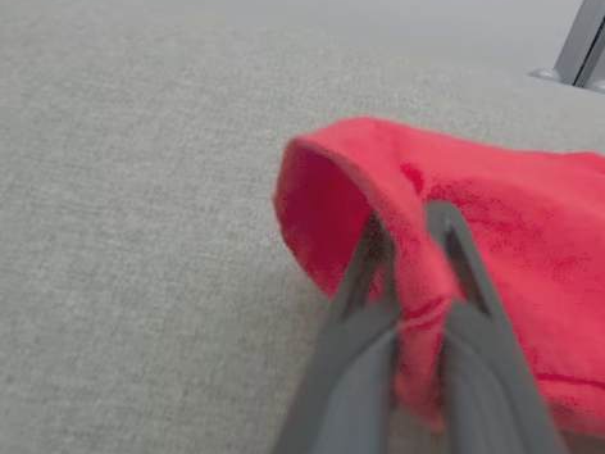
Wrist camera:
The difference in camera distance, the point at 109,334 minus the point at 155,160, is -5.7 cm.
